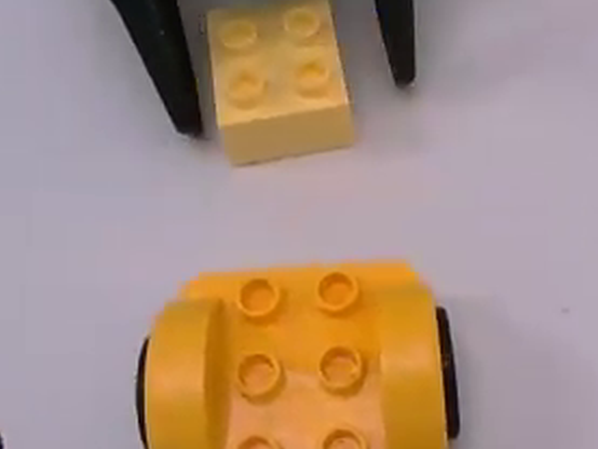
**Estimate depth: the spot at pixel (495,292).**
19.6 cm

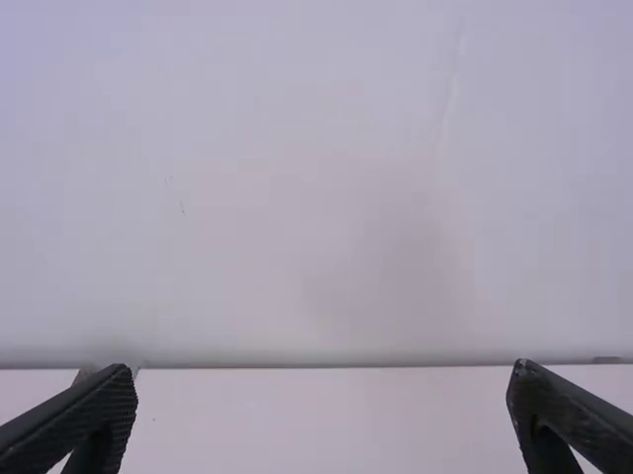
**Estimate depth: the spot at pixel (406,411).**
39.5 cm

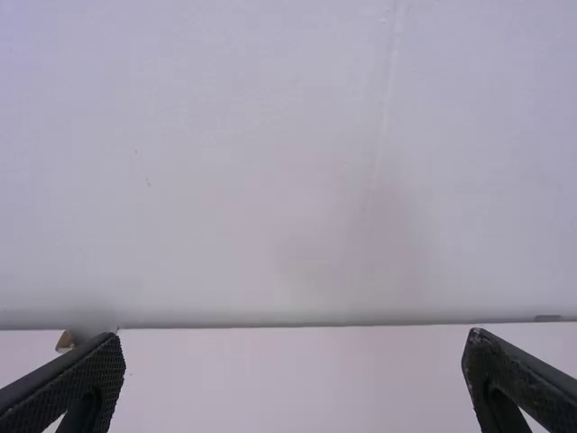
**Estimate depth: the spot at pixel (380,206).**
33.9 cm

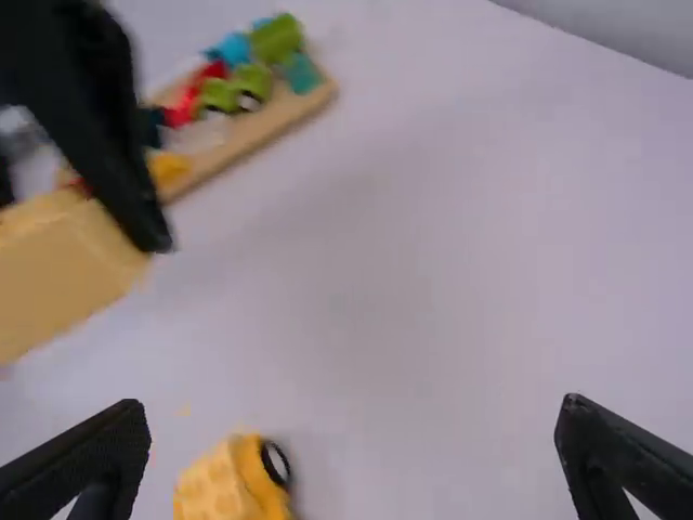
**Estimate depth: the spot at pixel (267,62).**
48.9 cm

